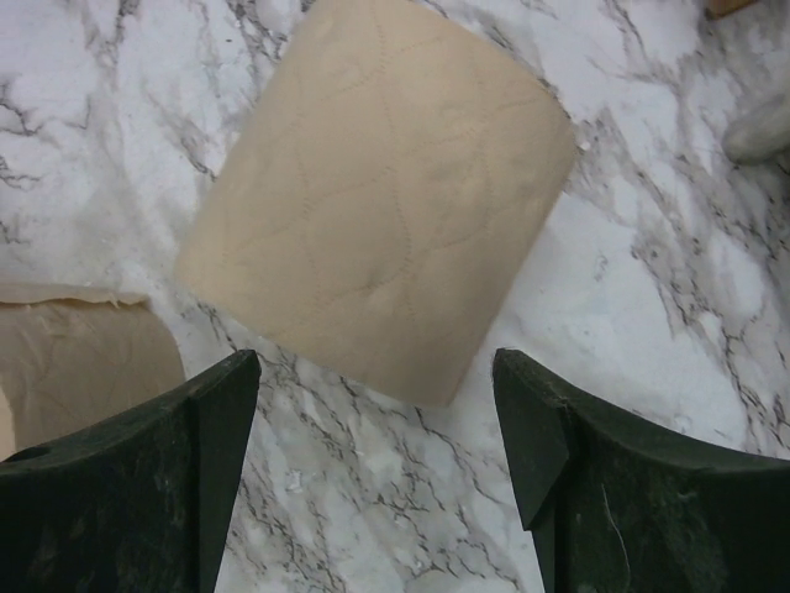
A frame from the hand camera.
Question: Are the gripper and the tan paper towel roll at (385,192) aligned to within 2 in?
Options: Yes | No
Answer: Yes

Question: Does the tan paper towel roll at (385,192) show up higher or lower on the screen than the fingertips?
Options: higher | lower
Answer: higher

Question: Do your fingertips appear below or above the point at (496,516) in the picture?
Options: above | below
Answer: above

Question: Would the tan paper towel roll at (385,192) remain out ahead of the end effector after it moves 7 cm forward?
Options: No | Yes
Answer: No

